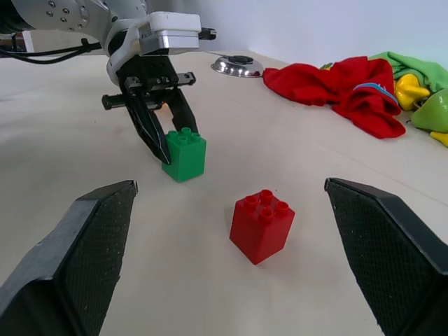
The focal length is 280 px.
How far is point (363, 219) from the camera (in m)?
0.08
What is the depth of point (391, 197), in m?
0.07
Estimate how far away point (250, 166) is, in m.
0.31
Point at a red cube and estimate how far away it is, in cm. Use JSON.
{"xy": [263, 218], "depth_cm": 18.2}
